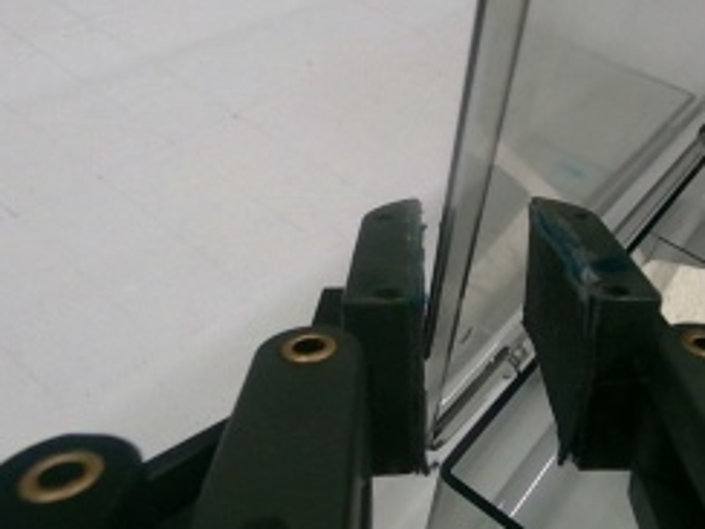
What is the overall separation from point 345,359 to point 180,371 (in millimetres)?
124

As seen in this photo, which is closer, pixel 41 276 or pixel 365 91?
pixel 41 276

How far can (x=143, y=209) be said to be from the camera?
0.228m

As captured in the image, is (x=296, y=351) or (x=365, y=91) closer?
(x=296, y=351)

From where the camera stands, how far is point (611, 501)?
15.5cm

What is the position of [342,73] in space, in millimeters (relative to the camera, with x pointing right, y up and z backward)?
(-4, 88, -300)

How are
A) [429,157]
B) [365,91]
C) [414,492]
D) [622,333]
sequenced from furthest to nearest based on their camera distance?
1. [365,91]
2. [429,157]
3. [414,492]
4. [622,333]

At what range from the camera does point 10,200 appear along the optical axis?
0.228 metres

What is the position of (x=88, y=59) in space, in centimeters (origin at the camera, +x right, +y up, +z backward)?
(-11.3, 8.8, -29.4)

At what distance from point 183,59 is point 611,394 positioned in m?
0.274

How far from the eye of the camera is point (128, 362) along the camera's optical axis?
0.184 metres

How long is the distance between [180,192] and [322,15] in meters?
0.153

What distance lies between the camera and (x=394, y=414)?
0.252ft

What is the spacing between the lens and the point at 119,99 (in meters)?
0.274

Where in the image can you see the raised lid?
(596, 108)

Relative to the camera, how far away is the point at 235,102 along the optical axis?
27.7 cm

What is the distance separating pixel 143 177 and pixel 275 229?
0.055 m

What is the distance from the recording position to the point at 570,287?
0.077 m
